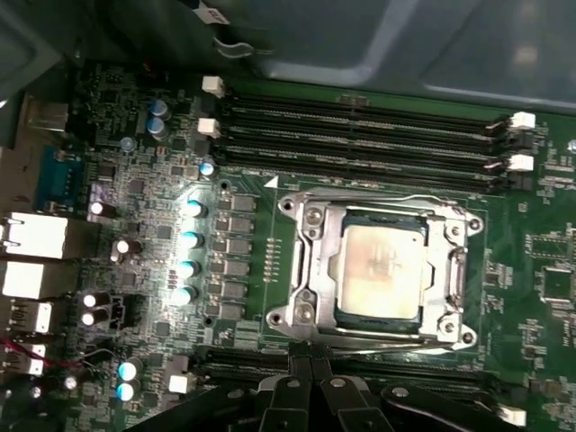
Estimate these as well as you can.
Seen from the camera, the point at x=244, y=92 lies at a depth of 18 cm.
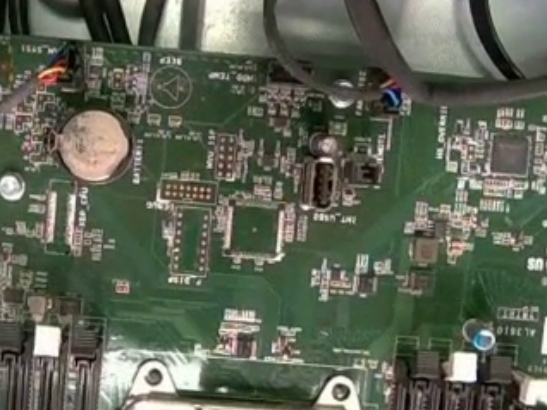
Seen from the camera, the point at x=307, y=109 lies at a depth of 20 cm.
